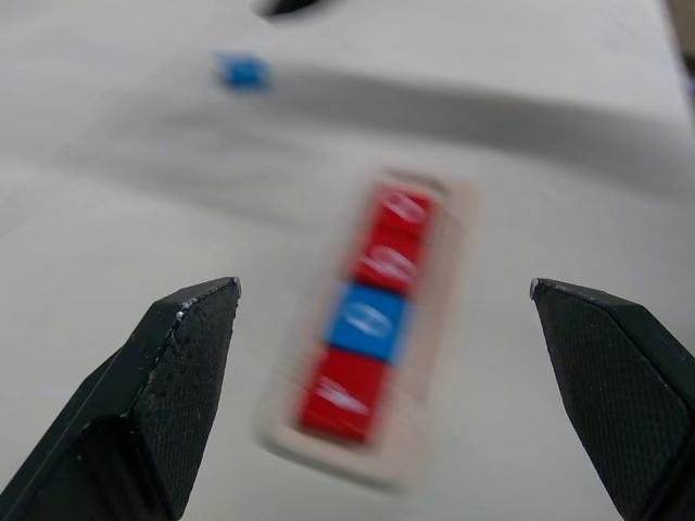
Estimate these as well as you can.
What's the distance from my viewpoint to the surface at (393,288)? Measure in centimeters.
20.7

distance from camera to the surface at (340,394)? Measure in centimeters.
17.4

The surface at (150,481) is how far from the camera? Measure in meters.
0.062

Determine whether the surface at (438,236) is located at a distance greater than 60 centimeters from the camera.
No.

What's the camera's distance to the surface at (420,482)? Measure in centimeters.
15.4

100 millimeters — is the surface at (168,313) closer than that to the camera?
Yes.

